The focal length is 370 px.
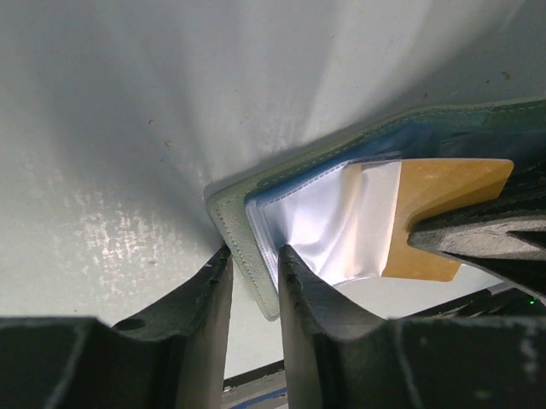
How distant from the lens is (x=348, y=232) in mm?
159

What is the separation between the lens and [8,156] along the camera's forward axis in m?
0.08

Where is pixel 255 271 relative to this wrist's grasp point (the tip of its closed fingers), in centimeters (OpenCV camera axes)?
(0.1, 1.0, 1.3)

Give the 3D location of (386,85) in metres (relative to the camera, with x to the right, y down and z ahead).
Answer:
(0.035, -0.037, 0.117)

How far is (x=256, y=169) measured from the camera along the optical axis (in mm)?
121

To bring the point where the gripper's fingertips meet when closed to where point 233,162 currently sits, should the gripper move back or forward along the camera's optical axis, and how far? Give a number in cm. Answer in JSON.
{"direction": "back", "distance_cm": 3.5}

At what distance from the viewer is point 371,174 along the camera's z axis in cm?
13.8

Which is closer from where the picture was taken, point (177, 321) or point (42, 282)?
point (177, 321)

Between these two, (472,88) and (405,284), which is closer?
(472,88)

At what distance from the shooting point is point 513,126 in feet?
0.44

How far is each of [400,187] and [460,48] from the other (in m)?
0.05

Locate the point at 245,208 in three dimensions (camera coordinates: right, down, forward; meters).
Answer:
(-0.010, 0.001, 0.132)

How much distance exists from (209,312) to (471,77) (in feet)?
0.39

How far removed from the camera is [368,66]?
10.8 centimetres

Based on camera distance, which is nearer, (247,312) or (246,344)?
(247,312)

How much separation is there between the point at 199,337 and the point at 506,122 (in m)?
0.13

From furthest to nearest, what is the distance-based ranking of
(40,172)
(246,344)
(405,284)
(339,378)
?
(405,284) > (246,344) > (40,172) > (339,378)

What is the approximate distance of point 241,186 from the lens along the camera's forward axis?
0.405ft

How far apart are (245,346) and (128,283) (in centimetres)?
12.3

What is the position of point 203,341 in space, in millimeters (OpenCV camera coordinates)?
(-15, 30, 80)

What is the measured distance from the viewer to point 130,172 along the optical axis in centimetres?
10.1

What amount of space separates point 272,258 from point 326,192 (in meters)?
0.04

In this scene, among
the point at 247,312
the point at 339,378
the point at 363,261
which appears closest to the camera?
the point at 339,378

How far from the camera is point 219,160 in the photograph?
0.11 m

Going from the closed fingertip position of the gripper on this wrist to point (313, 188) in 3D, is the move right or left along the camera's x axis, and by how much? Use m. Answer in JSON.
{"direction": "right", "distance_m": 0.023}

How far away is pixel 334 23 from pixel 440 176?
74mm

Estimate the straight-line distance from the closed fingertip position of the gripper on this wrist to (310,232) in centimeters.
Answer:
2.5
